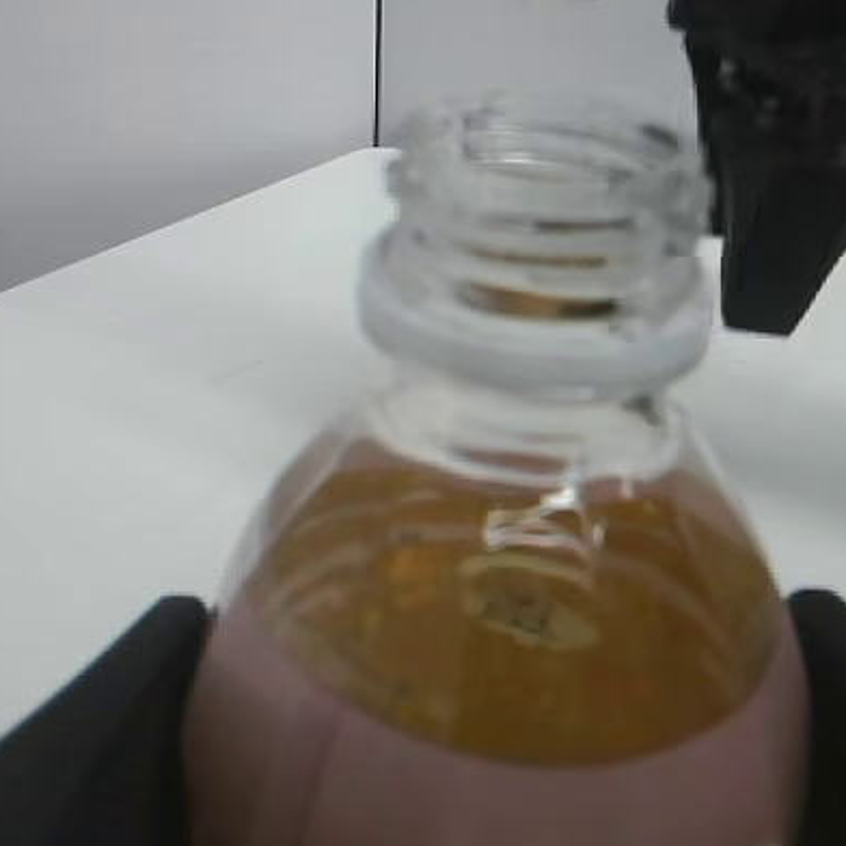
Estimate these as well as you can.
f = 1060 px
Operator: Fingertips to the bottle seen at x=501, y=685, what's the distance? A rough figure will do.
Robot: Approx. 0.03 m.
